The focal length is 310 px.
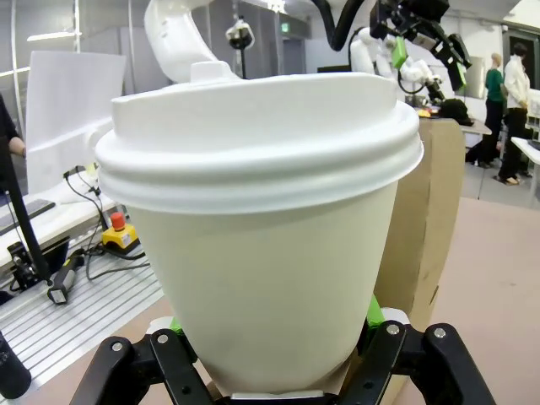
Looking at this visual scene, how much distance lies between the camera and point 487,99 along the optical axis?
11.003ft

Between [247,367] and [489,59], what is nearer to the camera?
[247,367]

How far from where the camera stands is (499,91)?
3.093m

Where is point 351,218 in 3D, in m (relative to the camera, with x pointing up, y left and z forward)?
(-0.002, -0.017, 0.062)

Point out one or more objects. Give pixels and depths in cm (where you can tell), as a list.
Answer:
- carrier panel (426,228)
- cup (270,245): 6.0 cm

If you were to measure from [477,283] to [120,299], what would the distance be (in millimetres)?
645

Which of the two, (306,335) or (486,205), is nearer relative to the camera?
(306,335)

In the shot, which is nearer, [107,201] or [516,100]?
[107,201]

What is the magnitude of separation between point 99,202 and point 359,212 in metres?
0.915

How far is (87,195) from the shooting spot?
0.861 meters

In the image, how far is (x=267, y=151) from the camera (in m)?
0.052

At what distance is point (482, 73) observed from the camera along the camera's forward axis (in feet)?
14.246

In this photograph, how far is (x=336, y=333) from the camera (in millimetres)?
84

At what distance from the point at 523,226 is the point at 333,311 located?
0.604 m

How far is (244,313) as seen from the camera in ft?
0.235

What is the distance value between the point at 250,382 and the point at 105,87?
1.106 metres

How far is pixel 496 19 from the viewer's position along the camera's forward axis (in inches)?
144.30

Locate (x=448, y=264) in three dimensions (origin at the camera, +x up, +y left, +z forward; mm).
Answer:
(-79, -258, 386)
